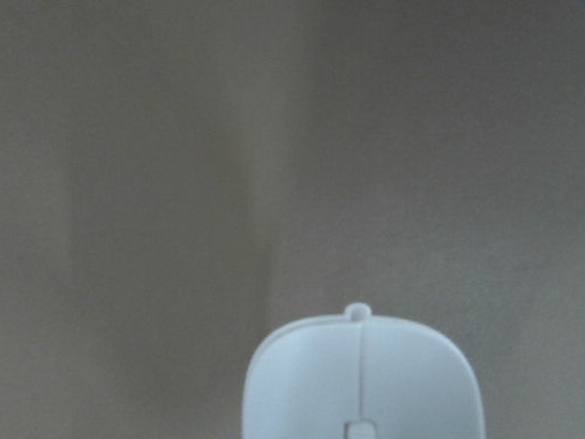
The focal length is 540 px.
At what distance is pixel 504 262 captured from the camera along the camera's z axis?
184 millimetres

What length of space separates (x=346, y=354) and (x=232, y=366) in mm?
70

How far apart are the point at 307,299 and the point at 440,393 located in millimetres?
59

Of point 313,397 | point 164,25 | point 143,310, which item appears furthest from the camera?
point 143,310

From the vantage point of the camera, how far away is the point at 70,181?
0.160m

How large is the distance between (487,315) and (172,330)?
0.109 metres

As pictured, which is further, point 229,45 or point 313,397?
point 229,45

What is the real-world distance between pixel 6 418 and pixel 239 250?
0.094 meters

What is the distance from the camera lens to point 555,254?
185 mm

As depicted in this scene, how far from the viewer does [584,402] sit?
0.202m

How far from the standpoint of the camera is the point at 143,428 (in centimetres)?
18.7

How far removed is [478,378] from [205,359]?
9.8cm

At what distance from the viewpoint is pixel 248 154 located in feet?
0.538

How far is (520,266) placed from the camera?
184mm

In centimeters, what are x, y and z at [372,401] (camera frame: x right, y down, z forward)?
(1.9, 4.3, 12.5)

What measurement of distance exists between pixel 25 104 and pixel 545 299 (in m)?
0.179

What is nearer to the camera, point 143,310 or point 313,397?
point 313,397

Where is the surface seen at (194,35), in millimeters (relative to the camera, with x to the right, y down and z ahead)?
(-28, -52, 152)

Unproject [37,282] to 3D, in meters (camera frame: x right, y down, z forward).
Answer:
(-0.078, 0.019, 0.167)

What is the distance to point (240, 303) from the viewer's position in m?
0.178

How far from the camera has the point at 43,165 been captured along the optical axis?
0.517ft

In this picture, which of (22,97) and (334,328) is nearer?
(334,328)

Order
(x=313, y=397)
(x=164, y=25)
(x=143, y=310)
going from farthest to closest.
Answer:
1. (x=143, y=310)
2. (x=164, y=25)
3. (x=313, y=397)
